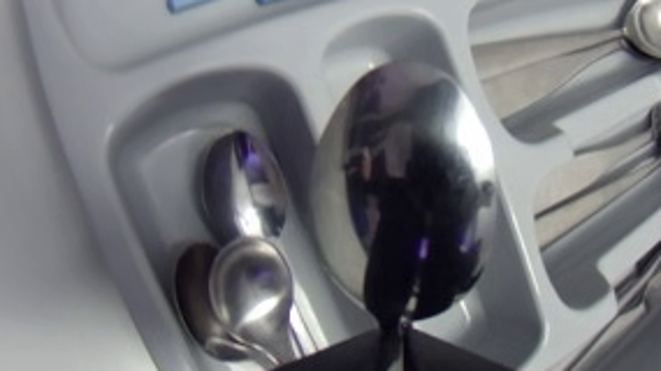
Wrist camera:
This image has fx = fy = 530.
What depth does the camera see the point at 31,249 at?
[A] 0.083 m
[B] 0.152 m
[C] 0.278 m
[B]
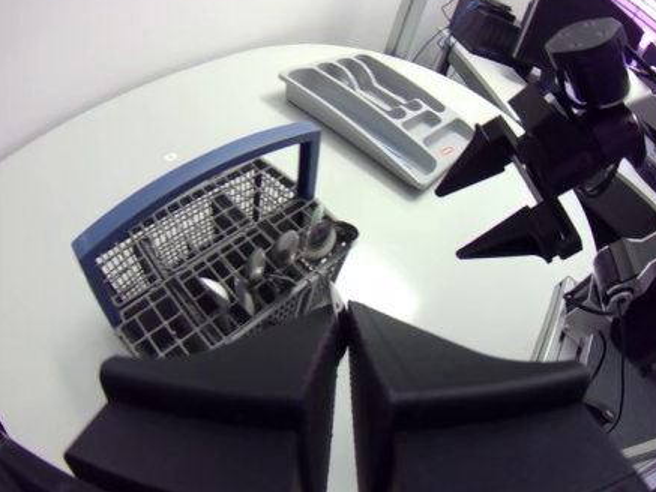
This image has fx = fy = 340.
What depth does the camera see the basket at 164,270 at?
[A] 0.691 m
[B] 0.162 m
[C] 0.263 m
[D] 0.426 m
[C]
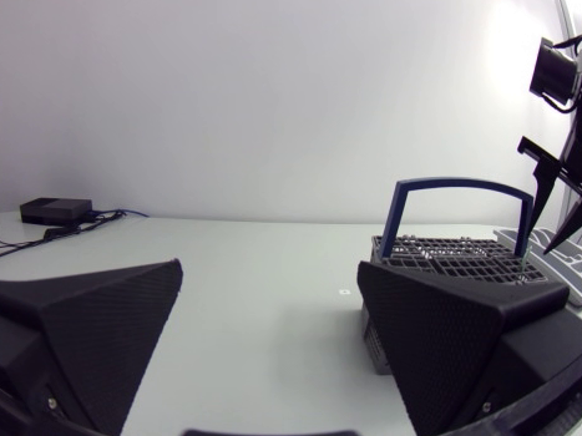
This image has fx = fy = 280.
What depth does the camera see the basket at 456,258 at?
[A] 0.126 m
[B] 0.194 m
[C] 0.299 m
[C]
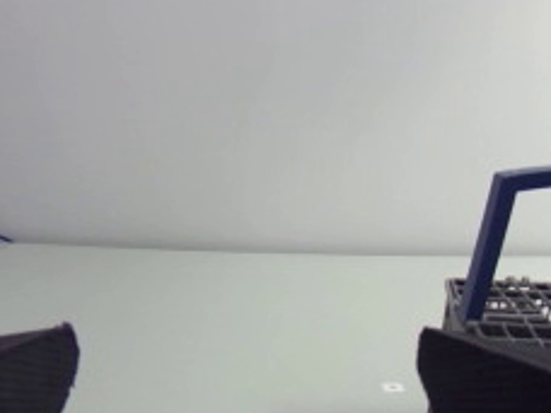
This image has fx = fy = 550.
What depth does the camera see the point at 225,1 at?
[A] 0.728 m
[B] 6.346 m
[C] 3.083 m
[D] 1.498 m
[A]
